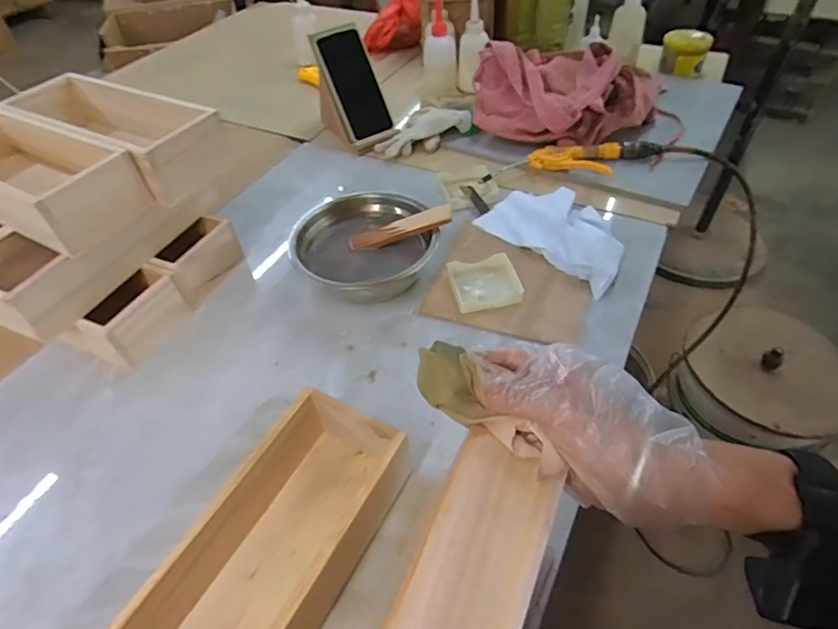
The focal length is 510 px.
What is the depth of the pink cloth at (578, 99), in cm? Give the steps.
Opposite edges: (474, 86), (661, 91)
Real span across the view: about 29.9 cm
Span in pixels = sqrt((661 - 474)^2 + (91 - 86)^2) = 187 px
Distance from the camera = focal length * real span / span in pixels = 510 * 29.9 / 187 = 81.5 cm
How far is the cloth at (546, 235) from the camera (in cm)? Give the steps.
Opposite edges: (499, 202), (617, 275)
Real span across the view: about 17.6 cm
Span in pixels = sqrt((617 - 499)^2 + (275 - 202)^2) = 139 px
Distance from the camera = focal length * real span / span in pixels = 510 * 17.6 / 139 = 64.6 cm
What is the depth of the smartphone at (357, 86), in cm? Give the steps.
Opposite edges: (329, 30), (372, 144)
Real span across the view: about 20.0 cm
Span in pixels = sqrt((372 - 329)^2 + (144 - 30)^2) = 122 px
Distance from the camera = focal length * real span / span in pixels = 510 * 20.0 / 122 = 83.6 cm
